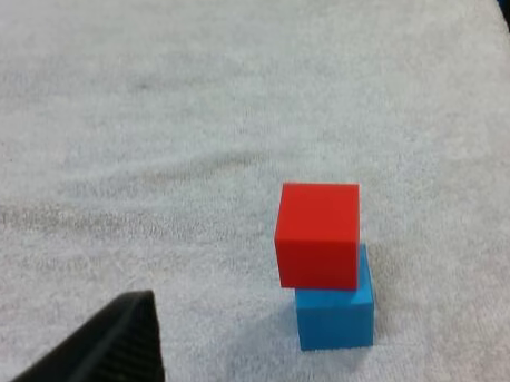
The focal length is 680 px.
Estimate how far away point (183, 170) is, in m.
0.448
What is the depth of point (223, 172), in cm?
44.6
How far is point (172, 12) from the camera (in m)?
0.590
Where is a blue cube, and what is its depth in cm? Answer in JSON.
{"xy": [336, 316], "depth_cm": 32.8}
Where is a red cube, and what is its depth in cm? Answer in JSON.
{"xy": [319, 235], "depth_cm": 30.6}
